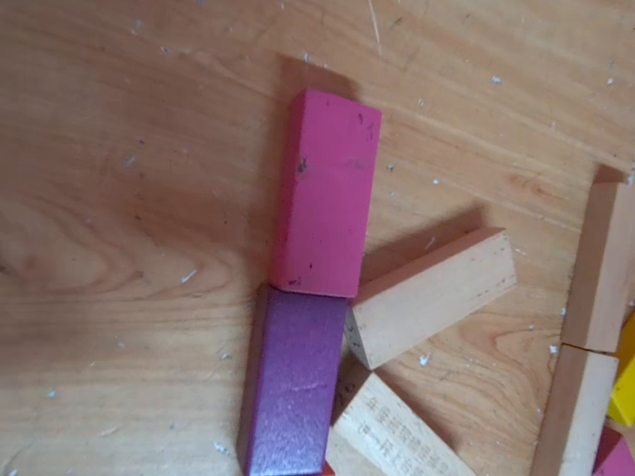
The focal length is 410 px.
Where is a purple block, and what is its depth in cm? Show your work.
Position in the image: (294, 384)
Endpoints: (251, 382), (334, 394)
Apparent size = √((334 - 251)² + (394 - 382)²) = 84 px
Actual size ≈ 3.0 cm
Depth = focal length × actual size / apparent size = 410 × 3.0 / 84 = 14.6 cm
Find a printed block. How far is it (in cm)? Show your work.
Position in the image: (401, 446)
Endpoints: (377, 467), (419, 417)
Apparent size = √((419 - 377)² + (467 - 417)²) = 65 px
Actual size ≈ 2.4 cm
Depth = focal length × actual size / apparent size = 410 × 2.4 / 65 = 15.1 cm
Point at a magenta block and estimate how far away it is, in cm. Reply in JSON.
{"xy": [325, 195], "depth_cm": 13.4}
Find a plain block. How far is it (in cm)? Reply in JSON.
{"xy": [433, 298], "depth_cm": 15.5}
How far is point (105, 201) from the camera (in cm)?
12.1
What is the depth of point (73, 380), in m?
0.123
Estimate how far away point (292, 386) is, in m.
0.137
